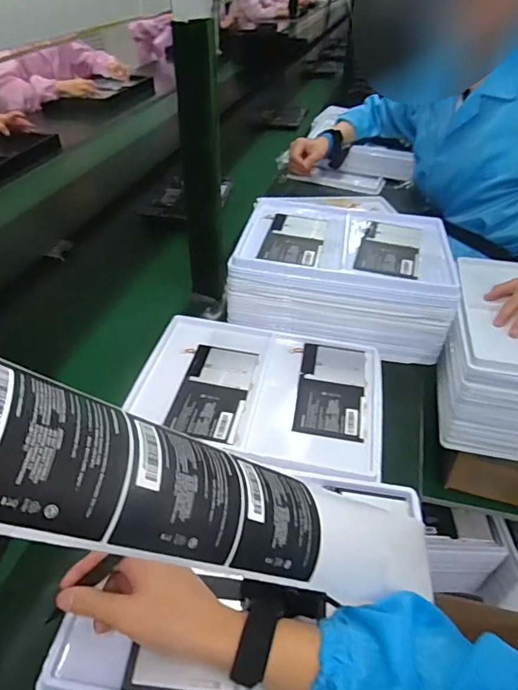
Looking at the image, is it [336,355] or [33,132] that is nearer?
[336,355]

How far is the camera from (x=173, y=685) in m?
0.369

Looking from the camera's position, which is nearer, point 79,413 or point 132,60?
point 79,413

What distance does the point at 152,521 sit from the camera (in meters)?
0.237

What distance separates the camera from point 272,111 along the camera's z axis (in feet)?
5.602

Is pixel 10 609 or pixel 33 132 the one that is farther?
pixel 33 132

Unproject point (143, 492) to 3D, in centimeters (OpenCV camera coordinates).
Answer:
(-5.8, 7.5, 23.4)

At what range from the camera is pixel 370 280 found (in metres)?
0.672

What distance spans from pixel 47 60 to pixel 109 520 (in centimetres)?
214.8

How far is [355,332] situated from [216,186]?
0.300 metres

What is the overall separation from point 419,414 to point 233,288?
12.51 inches

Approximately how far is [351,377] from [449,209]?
2.059ft

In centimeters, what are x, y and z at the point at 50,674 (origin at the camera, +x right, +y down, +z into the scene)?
(-16.6, 26.3, 36.3)

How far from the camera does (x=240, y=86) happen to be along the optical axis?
2166mm

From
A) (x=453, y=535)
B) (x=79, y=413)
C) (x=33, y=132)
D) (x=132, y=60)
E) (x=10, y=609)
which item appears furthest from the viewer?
(x=132, y=60)

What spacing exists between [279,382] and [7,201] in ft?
3.295

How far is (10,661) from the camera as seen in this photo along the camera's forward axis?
39.8 cm

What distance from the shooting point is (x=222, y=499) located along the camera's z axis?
27.2cm

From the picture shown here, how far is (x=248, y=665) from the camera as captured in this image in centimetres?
35.0

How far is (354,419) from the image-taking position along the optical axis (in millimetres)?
602

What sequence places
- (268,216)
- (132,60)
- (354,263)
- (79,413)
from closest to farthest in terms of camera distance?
(79,413) → (354,263) → (268,216) → (132,60)

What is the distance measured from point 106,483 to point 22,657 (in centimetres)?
30.6

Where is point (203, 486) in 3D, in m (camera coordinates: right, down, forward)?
(-0.032, 0.081, 0.267)
